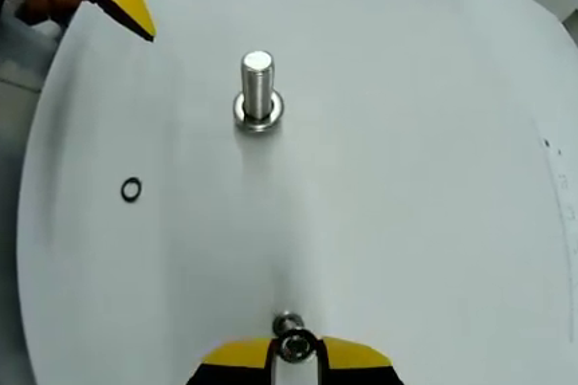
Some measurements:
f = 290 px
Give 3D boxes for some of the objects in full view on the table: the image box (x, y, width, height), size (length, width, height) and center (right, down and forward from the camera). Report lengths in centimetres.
silver metal bolt: [233, 51, 50, 82]; [3.1, 2.9, 6.6]; [-2.0, -6.2, 17.8] cm

